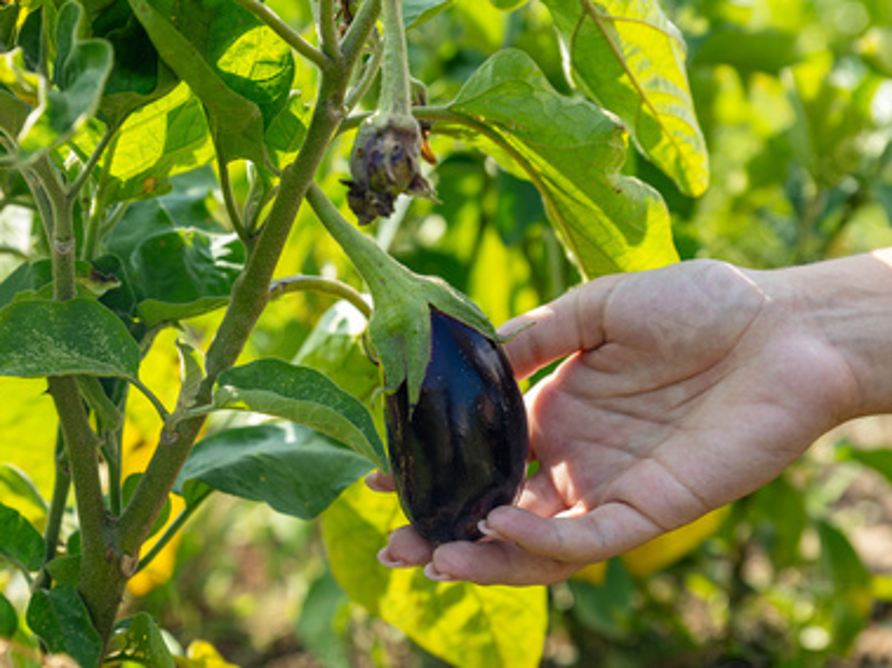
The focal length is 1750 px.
Q: Quick check: the eggplant located at (457, 433) wider than 37 mm? Format: JSON
A: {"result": true}
Q: From where this photo was taken, how far away is the eggplant located at (457, 433)? Report lengths in mm. Format: JSON
A: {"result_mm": 702}
